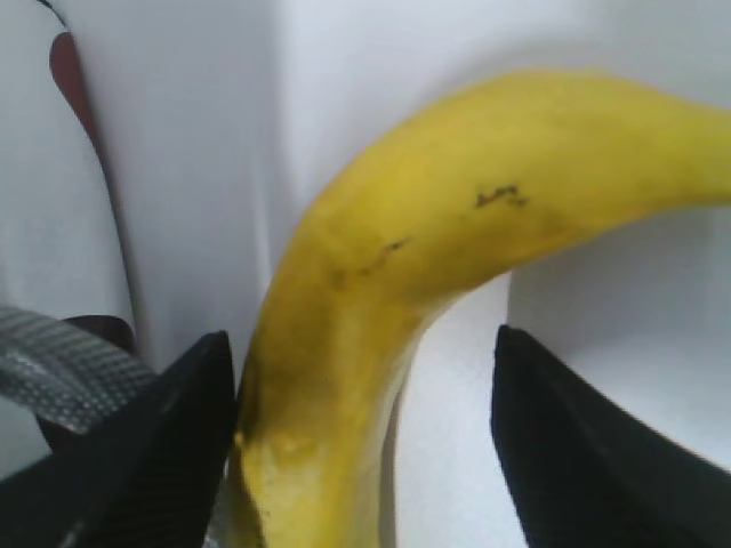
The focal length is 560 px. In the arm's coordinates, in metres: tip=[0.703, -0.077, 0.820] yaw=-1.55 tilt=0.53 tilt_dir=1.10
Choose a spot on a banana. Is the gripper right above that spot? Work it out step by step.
Banana: pixel (531, 162)
Going straight down, the gripper lands at: (362, 370)
Error right in the image ≈ 0.034 m
Error up in the image ≈ 0.044 m
Image right, in the arm's axes = (cos(yaw), sin(yaw)) = (cos(-1.55), sin(-1.55)) = (0.021, -1.000)
Image up, in the arm's axes = (-sin(yaw), cos(yaw)) = (1.000, 0.021)
Move = error right · image right + error up · image up = 0.034 · (0.021, -1.000) + 0.044 · (1.000, 0.021) = (0.045, -0.033) m
New position = tip + move = (0.703, -0.077) + (0.045, -0.033) = (0.748, -0.110) m
Length of the move = √(0.045² + (-0.033)²) = 0.056 m
Lined up (within 0.02 m)? 0.056 ≥ 0.02, so no
